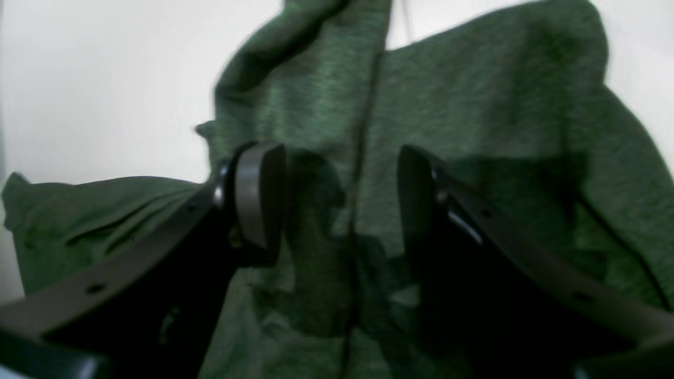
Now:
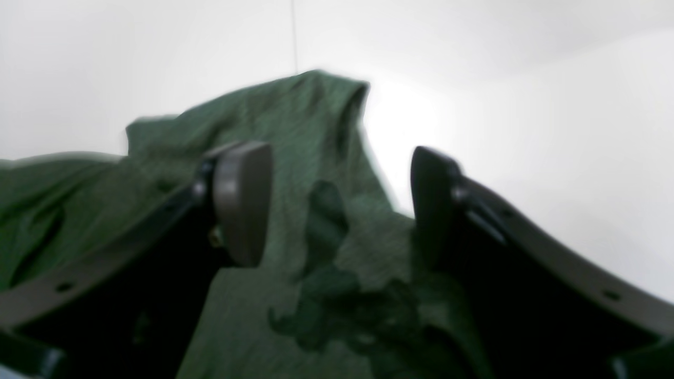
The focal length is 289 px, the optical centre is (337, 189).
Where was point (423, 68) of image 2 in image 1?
[652, 38]
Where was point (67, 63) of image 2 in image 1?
[108, 83]
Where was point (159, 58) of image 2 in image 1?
[207, 67]
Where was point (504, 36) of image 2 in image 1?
out of view
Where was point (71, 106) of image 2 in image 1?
[122, 135]
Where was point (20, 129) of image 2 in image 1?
[79, 162]
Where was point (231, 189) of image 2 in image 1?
moved
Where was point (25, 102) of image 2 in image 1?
[78, 132]
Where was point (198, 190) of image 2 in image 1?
on the gripper
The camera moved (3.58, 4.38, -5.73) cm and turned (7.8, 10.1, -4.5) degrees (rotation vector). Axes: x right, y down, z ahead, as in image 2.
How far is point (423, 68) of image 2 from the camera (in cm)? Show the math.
Same point in image 1: (652, 38)
Lens distortion: too large to triangulate
Depth by eye ≈ 16.8 cm
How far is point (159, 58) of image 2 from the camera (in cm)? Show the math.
Same point in image 1: (207, 67)
Lens distortion: small
Without the rotation = (207, 67) rotated by (-7.8, -10.1, 4.5) degrees = (158, 90)
Disparity in y = 90 − 58 = 32 px
Pixels from centre = 90 − 189 = -99 px
Depth = (focal length × move down − pixels from centre × move ahead) / disparity = (289 × 4.38 − (-99) × (-5.73)) / 32 = (1265.82 − 567.27) / 32 = 698.55 / 32 = 21.8 cm
